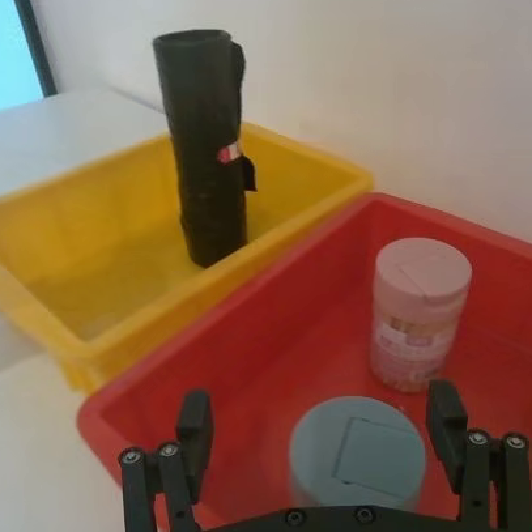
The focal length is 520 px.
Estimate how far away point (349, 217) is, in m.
0.33
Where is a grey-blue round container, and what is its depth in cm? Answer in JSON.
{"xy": [360, 450], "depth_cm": 18.6}
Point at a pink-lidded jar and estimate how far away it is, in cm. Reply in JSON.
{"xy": [416, 311], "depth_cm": 26.1}
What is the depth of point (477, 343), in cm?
33.7
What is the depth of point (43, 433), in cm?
29.1
